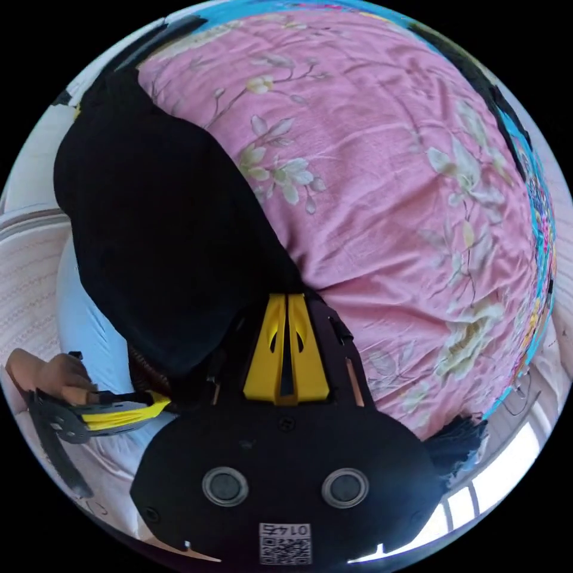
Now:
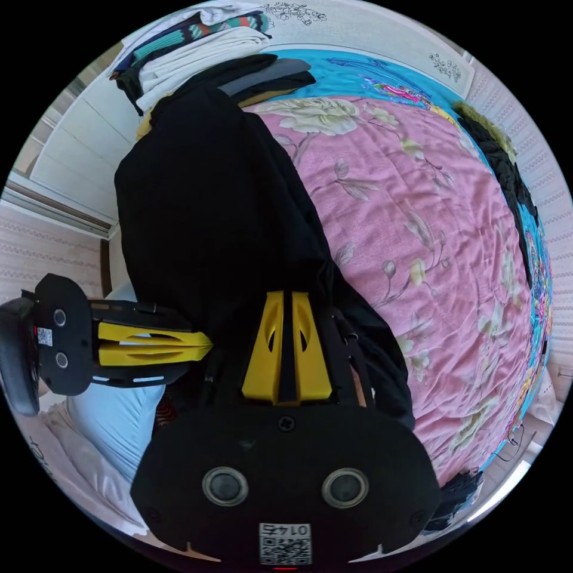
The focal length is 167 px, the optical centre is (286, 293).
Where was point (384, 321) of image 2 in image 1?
[208, 135]
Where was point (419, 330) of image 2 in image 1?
[273, 135]
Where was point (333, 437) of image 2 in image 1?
on the gripper
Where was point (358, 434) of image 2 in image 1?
on the gripper
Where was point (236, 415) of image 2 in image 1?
on the gripper
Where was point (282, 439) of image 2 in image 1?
on the gripper
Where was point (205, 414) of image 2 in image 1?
on the gripper
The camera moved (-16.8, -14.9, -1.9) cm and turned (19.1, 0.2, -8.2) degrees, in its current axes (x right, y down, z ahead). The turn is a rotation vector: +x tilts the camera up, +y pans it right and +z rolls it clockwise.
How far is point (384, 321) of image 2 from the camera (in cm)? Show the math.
Same point in image 1: (208, 135)
Lens distortion: too large to triangulate
Depth by eye ≈ 17.0 cm
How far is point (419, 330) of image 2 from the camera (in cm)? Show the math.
Same point in image 1: (273, 135)
Lens distortion: too large to triangulate
Depth by eye ≈ 17.2 cm
